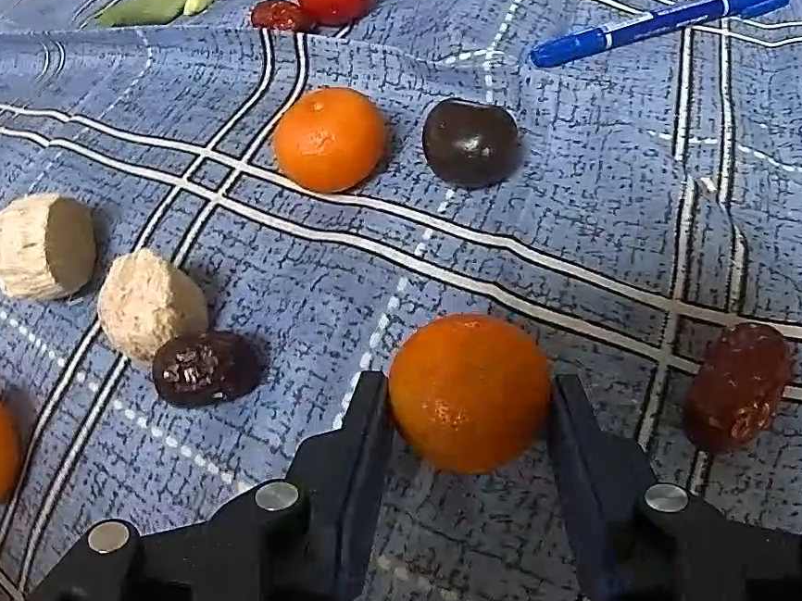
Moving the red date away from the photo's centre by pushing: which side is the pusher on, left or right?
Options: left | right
left
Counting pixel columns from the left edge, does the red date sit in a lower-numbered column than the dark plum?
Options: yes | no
no
